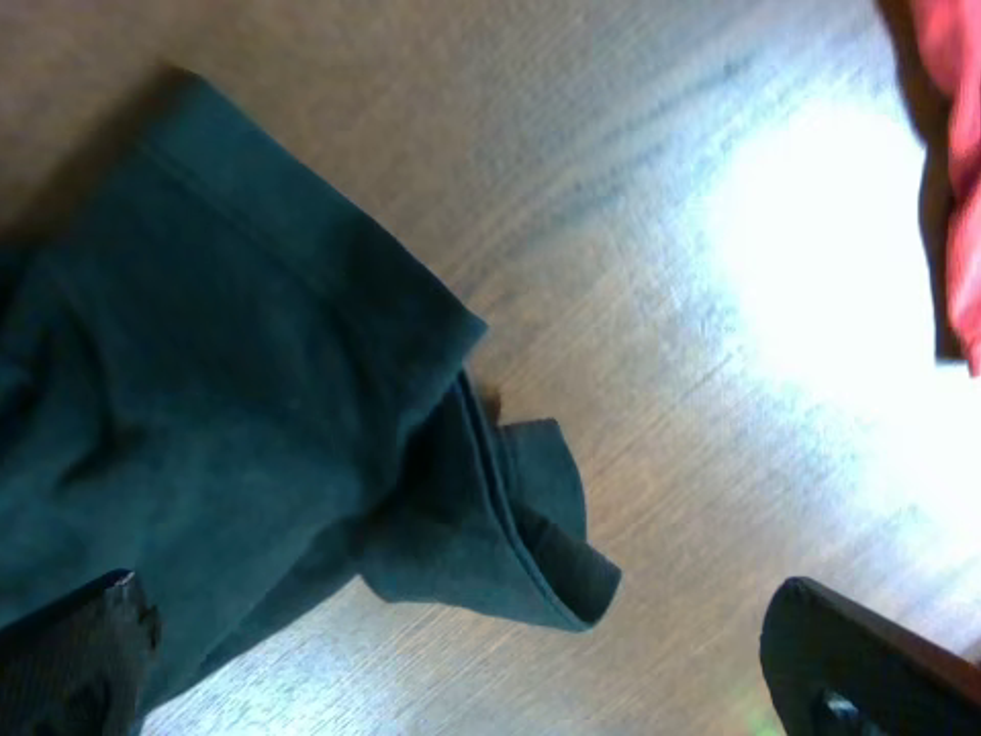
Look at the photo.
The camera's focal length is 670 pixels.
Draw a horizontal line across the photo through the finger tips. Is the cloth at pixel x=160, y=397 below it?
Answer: No.
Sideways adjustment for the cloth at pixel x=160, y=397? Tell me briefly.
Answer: From here, 7.2 cm left.
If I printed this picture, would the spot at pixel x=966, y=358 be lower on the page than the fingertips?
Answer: No.
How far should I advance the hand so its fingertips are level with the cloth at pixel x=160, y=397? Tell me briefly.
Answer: 7.0 cm from the fingertips.
